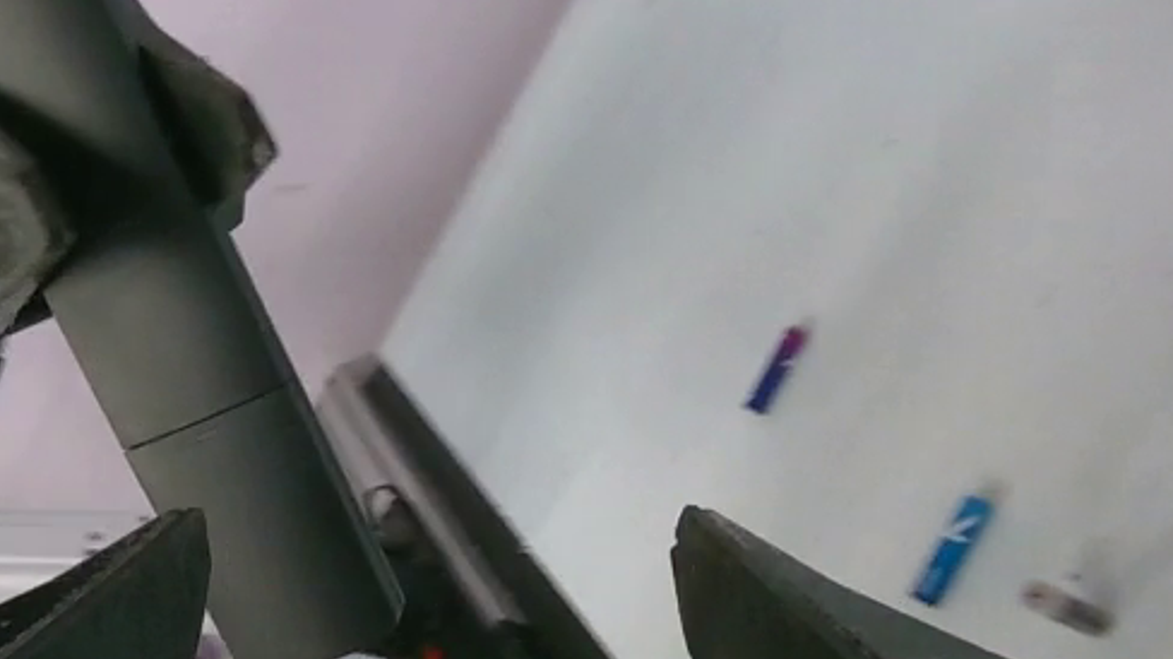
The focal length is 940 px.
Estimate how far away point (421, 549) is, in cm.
61.9
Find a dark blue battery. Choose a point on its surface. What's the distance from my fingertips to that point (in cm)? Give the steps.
Where the fingertips would meet: at (440, 523), depth ≈ 14.9 cm
Dark blue battery: at (974, 513), depth ≈ 33.7 cm
Ahead = object depth - fingertip depth = 33.7 - 14.9 = 18.8 cm
Right of the fingertips ≈ 19.2 cm
Down from the fingertips ≈ 1.8 cm
Total distance = sqrt(ahead^2 + right^2 + down^2) = sqrt(18.8^2 + 19.2^2 + 1.8^2) = 26.9 cm
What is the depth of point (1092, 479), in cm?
31.5
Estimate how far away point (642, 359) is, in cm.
52.1
